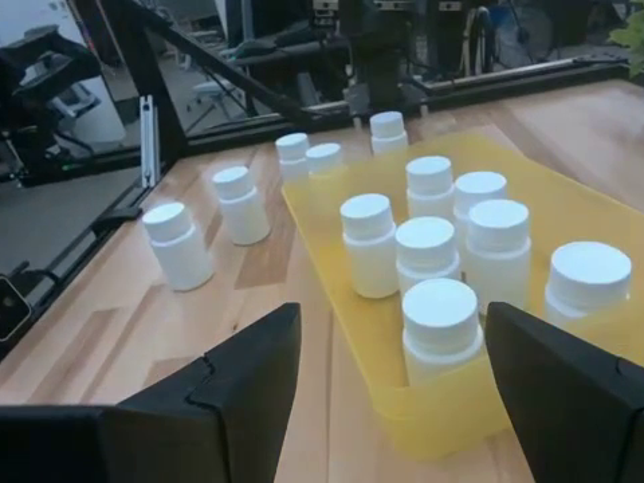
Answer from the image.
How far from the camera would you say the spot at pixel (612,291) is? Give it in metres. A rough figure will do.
around 0.19 metres

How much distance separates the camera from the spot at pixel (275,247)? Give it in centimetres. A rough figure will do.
around 43 centimetres

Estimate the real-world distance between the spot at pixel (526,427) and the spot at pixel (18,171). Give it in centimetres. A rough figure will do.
around 94 centimetres

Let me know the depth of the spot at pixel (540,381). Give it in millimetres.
around 77 millimetres

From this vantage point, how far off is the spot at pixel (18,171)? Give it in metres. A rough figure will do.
around 0.81 metres

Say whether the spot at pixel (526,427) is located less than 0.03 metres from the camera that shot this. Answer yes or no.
no

